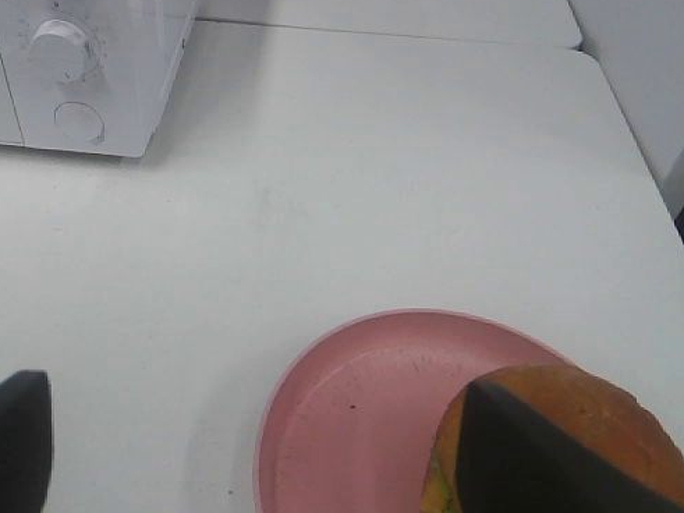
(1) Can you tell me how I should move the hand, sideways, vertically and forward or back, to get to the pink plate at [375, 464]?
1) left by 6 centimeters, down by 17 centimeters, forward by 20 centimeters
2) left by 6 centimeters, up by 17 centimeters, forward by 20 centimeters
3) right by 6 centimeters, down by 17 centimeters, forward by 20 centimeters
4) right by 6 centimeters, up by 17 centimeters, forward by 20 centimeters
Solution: 3)
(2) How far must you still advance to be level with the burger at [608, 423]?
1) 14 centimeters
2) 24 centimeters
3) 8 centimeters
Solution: 1)
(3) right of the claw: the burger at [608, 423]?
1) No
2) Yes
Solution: 2)
